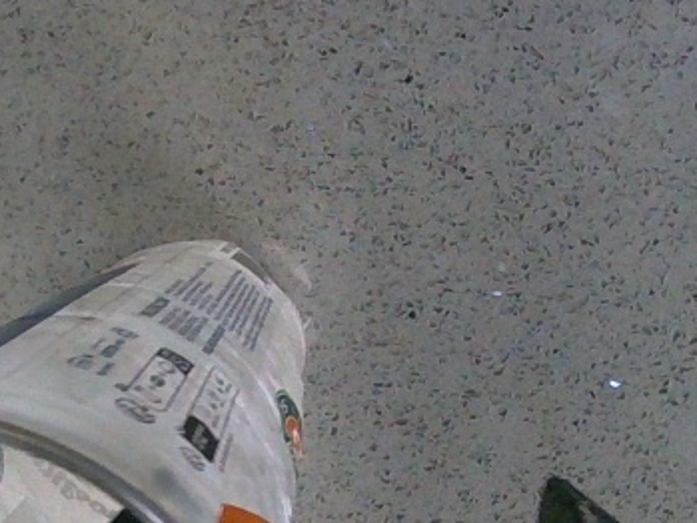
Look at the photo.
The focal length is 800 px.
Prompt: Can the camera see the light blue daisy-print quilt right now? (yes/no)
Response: No.

Prompt: For the can at (x=136, y=390) and the point at (x=690, y=316), whose distance to the camera is larger?
Response: The more distant is the point at (x=690, y=316).

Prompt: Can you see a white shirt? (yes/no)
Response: No.

